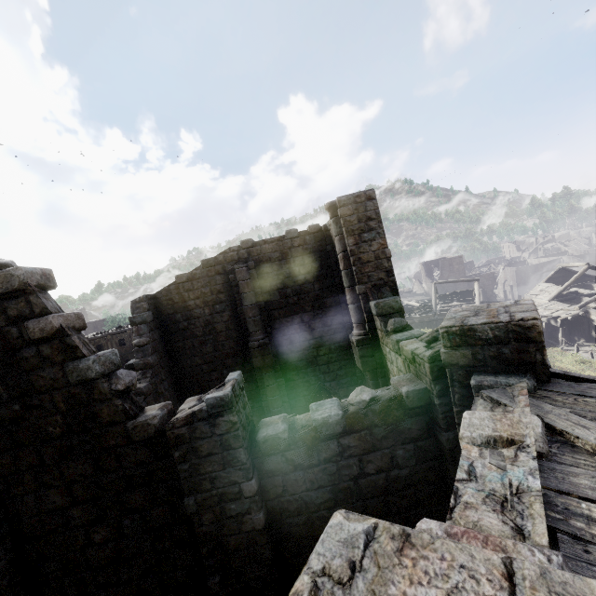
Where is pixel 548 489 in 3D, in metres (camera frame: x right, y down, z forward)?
(2.12, 1.62, 2.53)

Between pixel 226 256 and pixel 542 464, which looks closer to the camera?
pixel 542 464

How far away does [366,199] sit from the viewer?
9.91 m

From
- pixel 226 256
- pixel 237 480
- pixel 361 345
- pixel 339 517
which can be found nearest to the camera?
pixel 339 517

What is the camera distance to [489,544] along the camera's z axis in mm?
1777

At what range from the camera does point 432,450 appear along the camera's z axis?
19.6ft

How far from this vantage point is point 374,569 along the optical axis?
1423mm

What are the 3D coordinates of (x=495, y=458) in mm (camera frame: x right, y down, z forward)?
(1934, 1570, 2912)

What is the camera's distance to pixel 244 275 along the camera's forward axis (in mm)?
14422

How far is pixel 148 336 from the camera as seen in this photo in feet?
44.5

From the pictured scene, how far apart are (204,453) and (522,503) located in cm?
491

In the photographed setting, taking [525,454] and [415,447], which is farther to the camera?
[415,447]

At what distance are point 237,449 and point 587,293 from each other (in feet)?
137

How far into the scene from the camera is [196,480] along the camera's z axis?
5582 mm

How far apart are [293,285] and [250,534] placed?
1076 centimetres

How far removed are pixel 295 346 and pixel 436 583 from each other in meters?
14.1

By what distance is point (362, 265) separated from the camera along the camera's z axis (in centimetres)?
1005

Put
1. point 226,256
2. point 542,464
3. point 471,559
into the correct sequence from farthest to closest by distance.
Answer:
point 226,256
point 542,464
point 471,559

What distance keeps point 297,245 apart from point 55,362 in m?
11.0

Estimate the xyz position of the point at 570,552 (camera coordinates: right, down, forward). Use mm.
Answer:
(1857, 1736, 2031)

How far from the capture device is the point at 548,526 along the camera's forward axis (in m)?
2.22

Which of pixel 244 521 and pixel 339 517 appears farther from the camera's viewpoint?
pixel 244 521

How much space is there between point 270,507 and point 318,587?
18.2 feet
